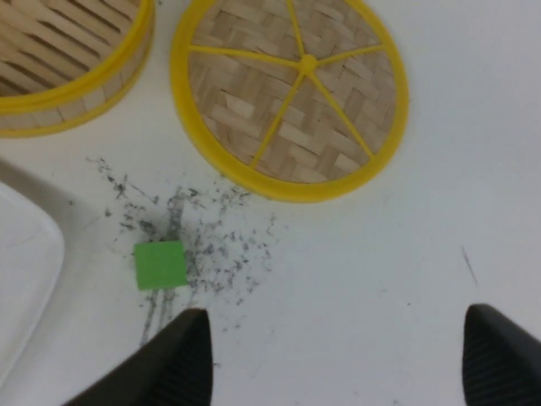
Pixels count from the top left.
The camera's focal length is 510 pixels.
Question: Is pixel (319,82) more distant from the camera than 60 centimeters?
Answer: no

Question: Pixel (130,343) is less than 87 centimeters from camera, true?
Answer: yes

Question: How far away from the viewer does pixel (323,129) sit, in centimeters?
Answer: 45.2 centimeters

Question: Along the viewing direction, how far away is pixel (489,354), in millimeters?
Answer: 97 millimeters

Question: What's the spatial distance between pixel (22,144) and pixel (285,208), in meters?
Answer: 0.219 meters

